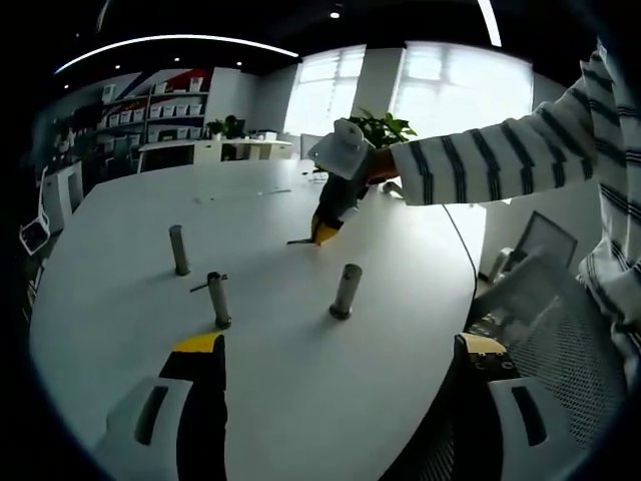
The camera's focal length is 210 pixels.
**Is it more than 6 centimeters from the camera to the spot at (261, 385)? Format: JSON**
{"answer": true}

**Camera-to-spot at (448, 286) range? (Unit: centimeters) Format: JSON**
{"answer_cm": 34.1}

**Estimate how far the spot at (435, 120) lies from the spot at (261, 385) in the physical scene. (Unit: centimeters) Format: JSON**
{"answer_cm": 275.3}

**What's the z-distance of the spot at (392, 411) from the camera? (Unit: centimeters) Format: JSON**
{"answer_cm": 14.2}

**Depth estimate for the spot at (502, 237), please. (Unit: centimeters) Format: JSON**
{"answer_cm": 176.9}

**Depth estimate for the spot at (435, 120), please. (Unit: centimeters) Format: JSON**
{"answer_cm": 200.1}

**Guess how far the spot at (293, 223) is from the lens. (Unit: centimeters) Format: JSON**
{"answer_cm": 43.6}

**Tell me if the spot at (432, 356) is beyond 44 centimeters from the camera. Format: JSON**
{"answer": false}

